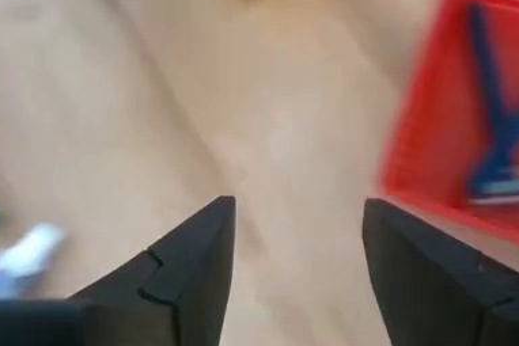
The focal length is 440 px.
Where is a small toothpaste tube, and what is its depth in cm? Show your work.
Location: (12, 276)
Endpoints: (1, 253), (36, 282)
Size in pixels = √((36 − 1)² + (282 − 253)²) = 45 px
Physical size ≈ 2.6 cm
Distance = focal length × physical size ÷ size in pixels = 440 × 2.6 ÷ 45 = 25.4 cm
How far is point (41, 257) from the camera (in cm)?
24.8
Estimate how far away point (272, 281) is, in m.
0.235
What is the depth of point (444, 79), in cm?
24.4
